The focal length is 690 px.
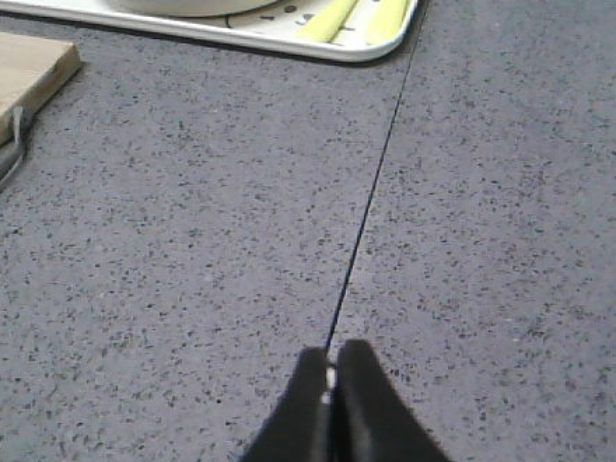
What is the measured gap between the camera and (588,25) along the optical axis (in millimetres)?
465

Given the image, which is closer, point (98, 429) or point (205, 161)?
point (98, 429)

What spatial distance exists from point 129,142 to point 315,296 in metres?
0.154

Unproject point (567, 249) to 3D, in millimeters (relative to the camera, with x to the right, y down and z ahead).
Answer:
(123, 9, 324)

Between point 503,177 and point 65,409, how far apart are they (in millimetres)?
237

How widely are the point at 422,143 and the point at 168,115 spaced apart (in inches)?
5.89

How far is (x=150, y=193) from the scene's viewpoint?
14.21 inches

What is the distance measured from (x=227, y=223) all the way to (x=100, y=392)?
0.102 metres

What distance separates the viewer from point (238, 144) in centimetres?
38.7

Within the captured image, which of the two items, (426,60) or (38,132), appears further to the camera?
(426,60)

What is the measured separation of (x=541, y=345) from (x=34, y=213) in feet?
0.823

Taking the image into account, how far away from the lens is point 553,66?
43.2cm

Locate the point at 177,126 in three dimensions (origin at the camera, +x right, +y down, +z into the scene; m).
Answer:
(-0.076, -0.061, 0.401)

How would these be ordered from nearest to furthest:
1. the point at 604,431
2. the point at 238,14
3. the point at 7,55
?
the point at 604,431 < the point at 7,55 < the point at 238,14

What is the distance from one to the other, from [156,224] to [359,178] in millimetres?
107

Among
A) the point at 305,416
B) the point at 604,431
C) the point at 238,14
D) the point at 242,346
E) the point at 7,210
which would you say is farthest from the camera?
the point at 238,14

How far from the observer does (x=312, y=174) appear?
1.203 ft

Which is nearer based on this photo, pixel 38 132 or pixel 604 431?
pixel 604 431

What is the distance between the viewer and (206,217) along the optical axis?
1.139 ft

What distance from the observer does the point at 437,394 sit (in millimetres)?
274

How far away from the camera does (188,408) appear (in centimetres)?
27.5

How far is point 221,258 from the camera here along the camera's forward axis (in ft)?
1.076

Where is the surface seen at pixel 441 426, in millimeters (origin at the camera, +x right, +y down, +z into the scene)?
(51, 74, 264)
